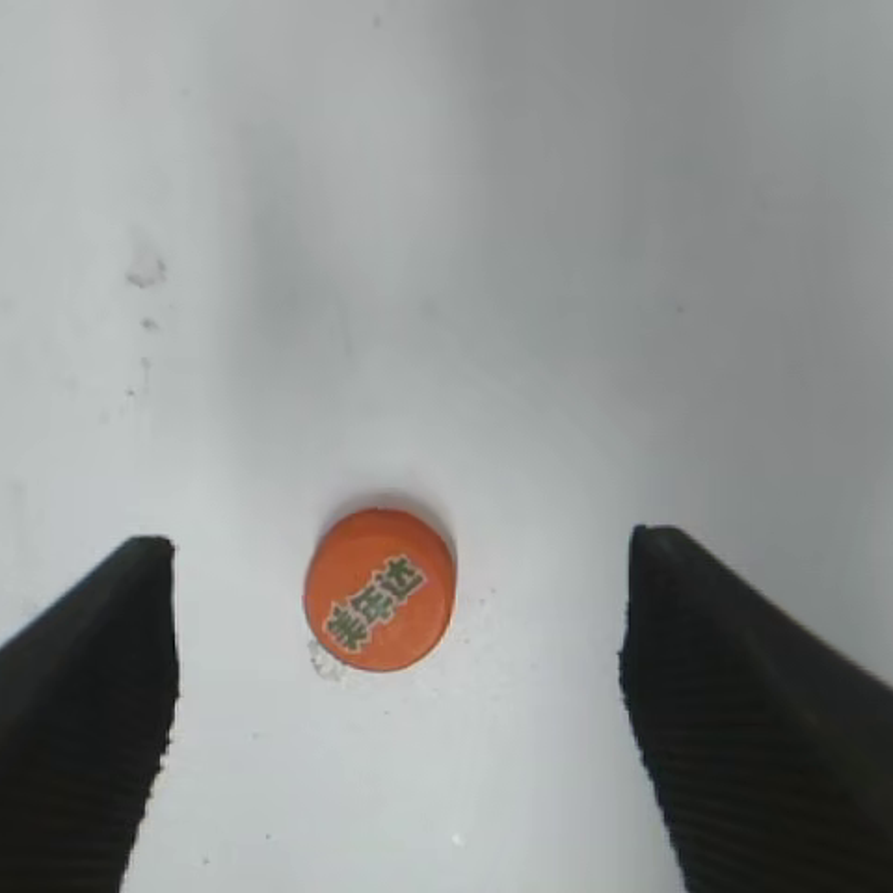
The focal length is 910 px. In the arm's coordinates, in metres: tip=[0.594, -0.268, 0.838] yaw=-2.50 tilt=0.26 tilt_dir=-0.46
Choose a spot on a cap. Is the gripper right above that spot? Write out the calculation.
Cap: at (380, 585)
Where the gripper would land: (432, 489)
Gap right in the picture ~ -0.008 m
Gap up in the picture ~ -0.016 m
Picture right, in the arm's axes = (cos(yaw), sin(yaw)) = (cos(-2.50), sin(-2.50)) = (-0.801, -0.598)
Picture up, in the arm's axes = (-sin(yaw), cos(yaw)) = (0.598, -0.801)
Move = gap right * picture right + gap up * picture up = -0.008 * (-0.801, -0.598) + (-0.016) * (0.598, -0.801) = (-0.003, 0.018) m
New position = tip + move = (0.594, -0.268) + (-0.003, 0.018) = (0.591, -0.250) m
Length of the move = sqrt((-0.003)**2 + 0.018**2) = 0.018 m
Lined up (within 0.02 m)? 0.018 < 0.02, so yes
